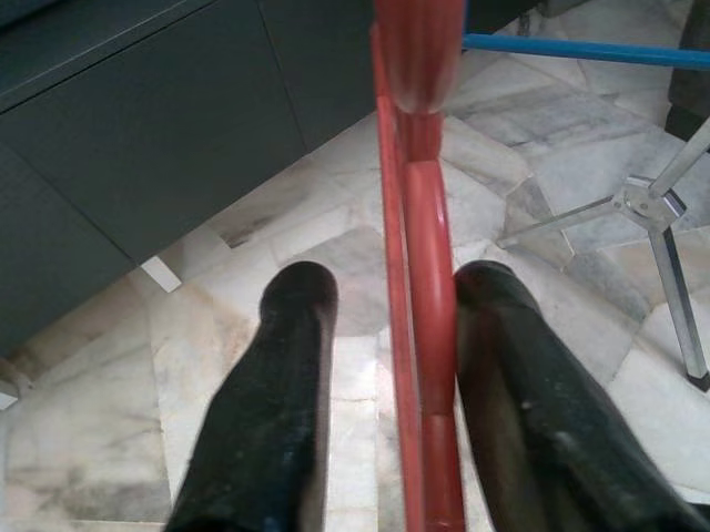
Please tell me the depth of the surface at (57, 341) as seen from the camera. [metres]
0.944 metres
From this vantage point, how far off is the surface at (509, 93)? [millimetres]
1132 millimetres
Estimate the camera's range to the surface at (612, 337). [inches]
30.8 inches
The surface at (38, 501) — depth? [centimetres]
78.2 centimetres
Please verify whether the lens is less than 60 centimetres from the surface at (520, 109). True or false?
False
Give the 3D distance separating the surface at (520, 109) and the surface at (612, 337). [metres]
0.609 metres
